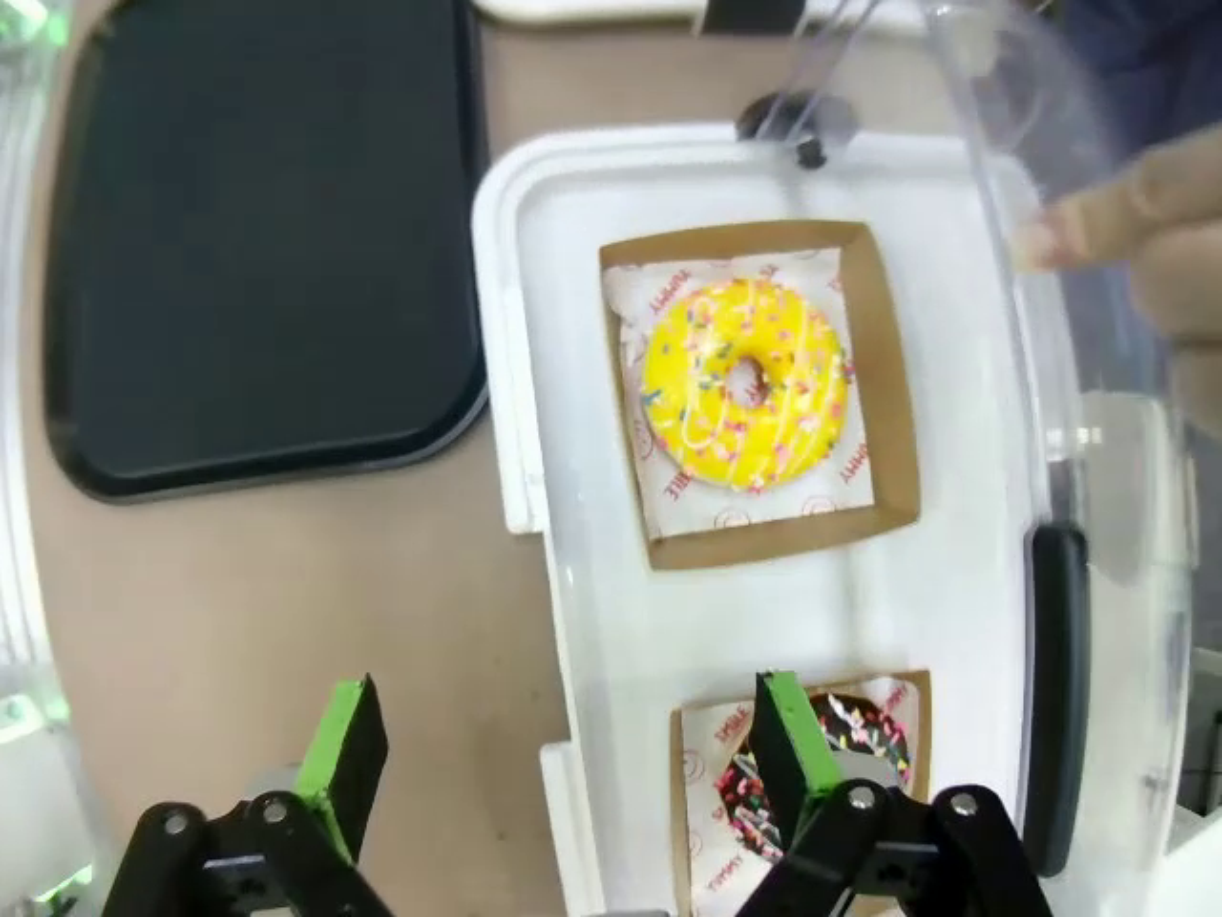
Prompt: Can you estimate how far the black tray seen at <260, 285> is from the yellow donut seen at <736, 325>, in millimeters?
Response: approximately 234 mm

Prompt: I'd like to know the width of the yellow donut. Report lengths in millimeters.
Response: approximately 90 mm

